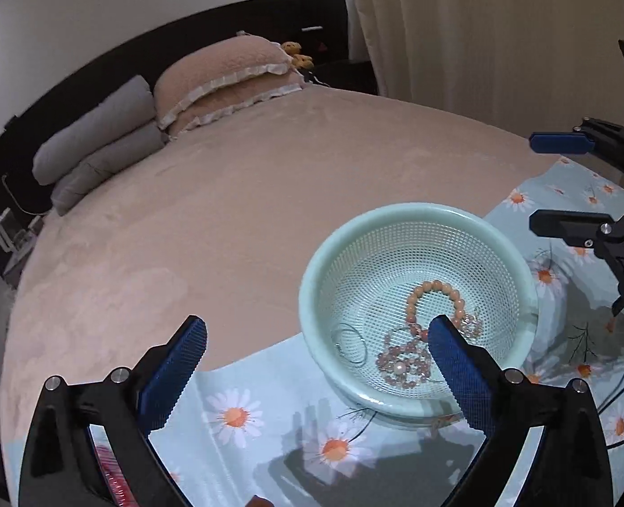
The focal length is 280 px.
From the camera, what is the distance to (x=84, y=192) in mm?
838

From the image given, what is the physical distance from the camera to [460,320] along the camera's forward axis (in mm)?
251

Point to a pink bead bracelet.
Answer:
(402, 363)

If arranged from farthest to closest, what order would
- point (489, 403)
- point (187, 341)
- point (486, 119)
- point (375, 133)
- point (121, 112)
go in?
point (486, 119), point (121, 112), point (375, 133), point (187, 341), point (489, 403)

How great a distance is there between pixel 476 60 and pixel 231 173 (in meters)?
1.11

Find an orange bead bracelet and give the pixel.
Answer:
[435, 294]

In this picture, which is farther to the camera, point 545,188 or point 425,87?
point 425,87

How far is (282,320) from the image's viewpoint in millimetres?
300

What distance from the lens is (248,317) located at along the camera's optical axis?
0.31 metres

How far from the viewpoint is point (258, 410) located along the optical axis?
0.23 m

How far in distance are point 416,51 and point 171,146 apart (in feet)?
4.06

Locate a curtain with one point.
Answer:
[496, 30]

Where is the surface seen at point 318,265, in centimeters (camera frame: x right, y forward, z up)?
(0.5, 25.0, -1.1)

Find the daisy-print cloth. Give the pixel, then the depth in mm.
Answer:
(272,419), 223 mm

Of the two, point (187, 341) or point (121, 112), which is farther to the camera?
point (121, 112)

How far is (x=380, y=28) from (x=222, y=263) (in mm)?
1483

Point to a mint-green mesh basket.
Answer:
(317, 276)

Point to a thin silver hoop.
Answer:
(350, 345)

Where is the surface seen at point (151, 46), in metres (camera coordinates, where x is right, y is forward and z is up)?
(-0.841, 0.934, 1.049)

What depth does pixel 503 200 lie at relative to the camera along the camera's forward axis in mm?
357

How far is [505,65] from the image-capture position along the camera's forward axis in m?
0.70

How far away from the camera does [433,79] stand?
1083 mm

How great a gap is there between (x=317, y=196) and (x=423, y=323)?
27.6 centimetres
